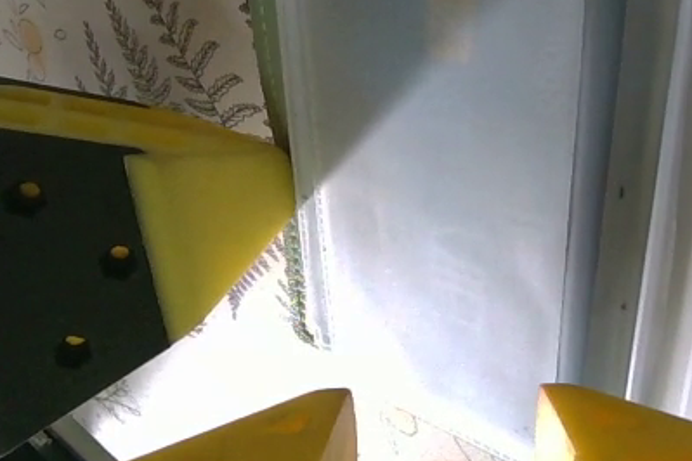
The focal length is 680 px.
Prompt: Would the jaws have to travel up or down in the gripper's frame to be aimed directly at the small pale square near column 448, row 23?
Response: In the gripper's frame, the vertical direction toward the small pale square near column 448, row 23 is up.

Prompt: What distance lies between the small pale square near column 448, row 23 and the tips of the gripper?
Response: Straight-line range from the fingertips to the small pale square near column 448, row 23: 0.057m.

